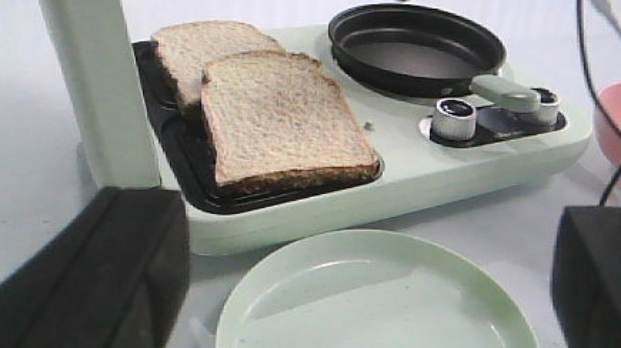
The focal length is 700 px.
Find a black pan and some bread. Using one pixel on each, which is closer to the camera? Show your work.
Black pan: at (409, 50), depth ≈ 67.1 cm
Bread: at (284, 131), depth ≈ 47.7 cm
Compare the depths: 47.7 < 67.1
Closer: bread
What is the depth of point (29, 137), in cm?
56.3
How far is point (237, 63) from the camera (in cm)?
52.7
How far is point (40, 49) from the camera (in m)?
0.696
